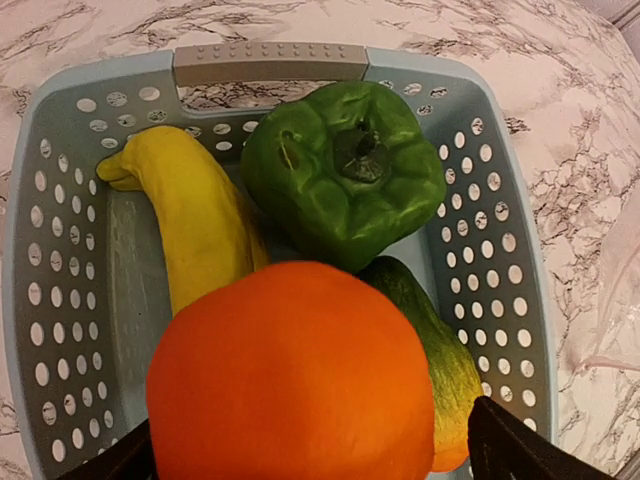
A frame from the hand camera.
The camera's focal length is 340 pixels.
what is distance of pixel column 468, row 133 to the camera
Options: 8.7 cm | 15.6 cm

15.6 cm

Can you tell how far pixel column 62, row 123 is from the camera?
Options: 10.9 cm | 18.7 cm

10.9 cm

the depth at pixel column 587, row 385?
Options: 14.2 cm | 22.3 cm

22.3 cm

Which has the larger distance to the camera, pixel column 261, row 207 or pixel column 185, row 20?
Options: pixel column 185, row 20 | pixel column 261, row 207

pixel column 185, row 20

